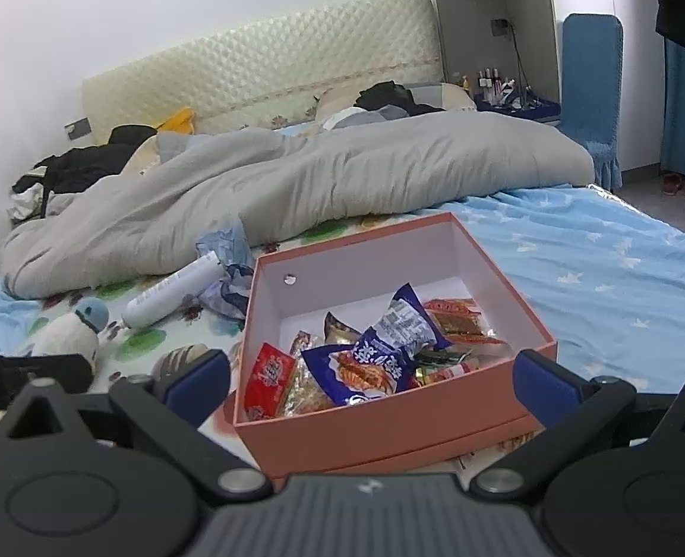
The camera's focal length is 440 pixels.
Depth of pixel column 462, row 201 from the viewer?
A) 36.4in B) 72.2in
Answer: A
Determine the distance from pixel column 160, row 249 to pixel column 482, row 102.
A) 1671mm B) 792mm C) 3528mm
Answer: A
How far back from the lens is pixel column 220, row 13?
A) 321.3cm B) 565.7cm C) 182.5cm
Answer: C
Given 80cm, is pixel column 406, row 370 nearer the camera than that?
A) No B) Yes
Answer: B
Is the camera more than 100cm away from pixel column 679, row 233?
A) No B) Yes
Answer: A
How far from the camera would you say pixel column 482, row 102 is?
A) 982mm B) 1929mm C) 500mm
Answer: B
